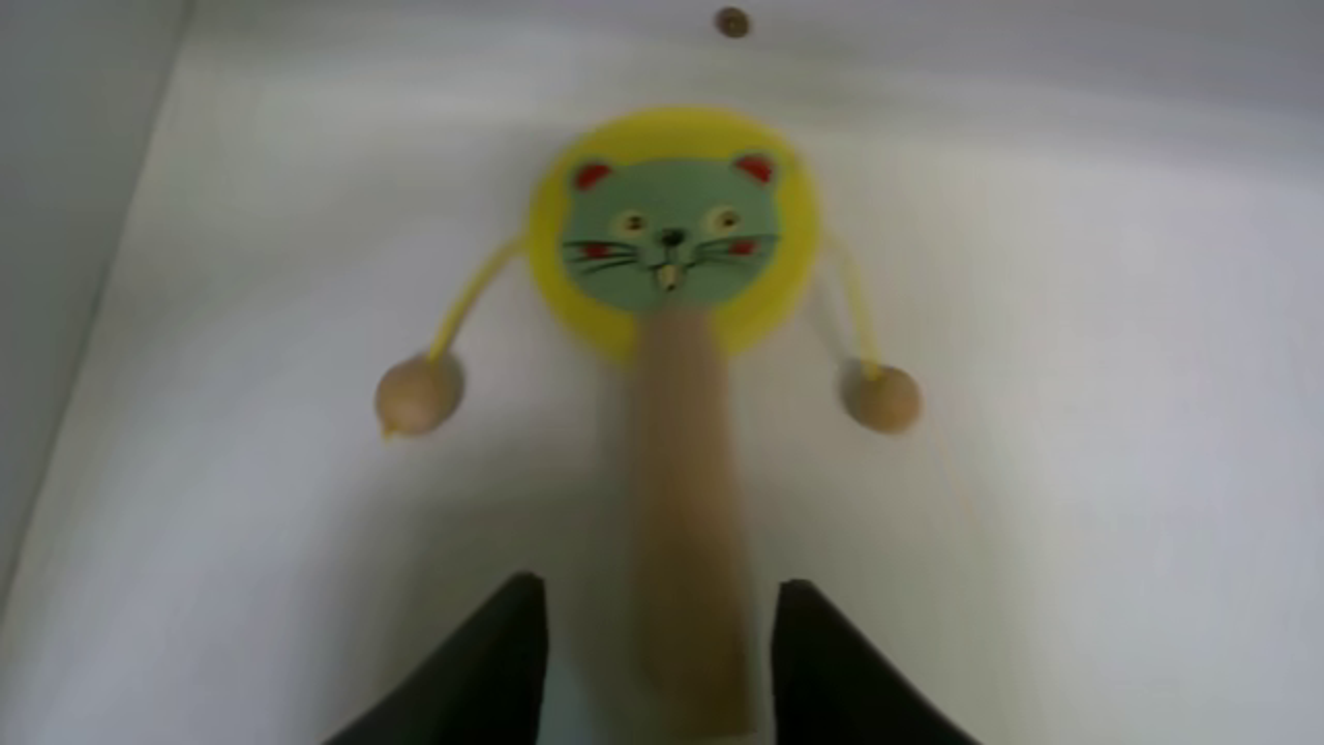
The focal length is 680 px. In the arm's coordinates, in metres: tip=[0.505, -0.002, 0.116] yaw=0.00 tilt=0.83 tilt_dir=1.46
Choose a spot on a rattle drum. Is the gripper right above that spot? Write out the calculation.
Rattle drum: pixel (673, 228)
Where the gripper would land: (659, 587)
Gap right in the image ≈ 0.001 m
Gap up in the image ≈ 0.062 m
Image right, in the arm's axes = (cos(yaw), sin(yaw)) = (cos(0.00), sin(0.00)) = (1.000, 0.000)
Image up, in the arm's axes = (-sin(yaw), cos(yaw)) = (0.000, 1.000)
Move = gap right · image right + gap up · image up = 0.001 · (1.000, 0.000) + 0.062 · (0.000, 1.000) = (0.001, 0.062) m
New position = tip + move = (0.505, -0.002) + (0.001, 0.062) = (0.506, 0.060) m
Length of the move = √(0.001² + 0.062²) = 0.062 m
Lined up (within 0.02 m)? 0.062 ≥ 0.02, so no
